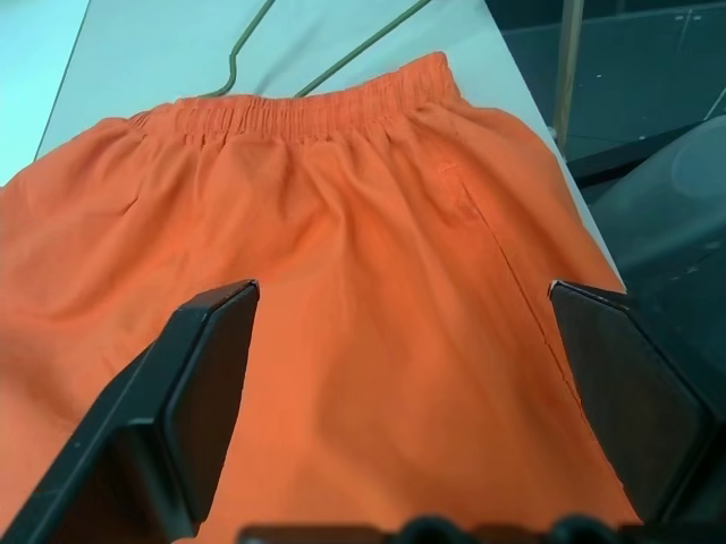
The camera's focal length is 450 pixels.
I want to know how far pixel (530, 319) is from pixel (226, 251). (in metres) Leave out the unit.
Answer:
0.158
How far off is pixel (213, 449) from whoever took this picture in metres? Leave out the unit.
Answer:
0.075
Any idea how far pixel (213, 449) is from pixel (542, 181) in metres? Leave out the unit.
Answer:
0.175
Using depth, how far is pixel (323, 168) from pixel (452, 196) in metres? Leave out the unit.
Answer:
0.076
Quick one: depth of pixel (323, 168) in metres? Leave out the unit.
Answer:
0.251
Depth difference? pixel (452, 196) vs. pixel (473, 348). (in metres) Leave out the unit.
Answer:
0.033
Compute the depth of pixel (226, 251) in camera coordinates. (in metres) Leave out the unit.
Answer:
0.245
the camera and pixel (542, 181) less than 0.1 meters apart? Yes or no?
Answer:
No
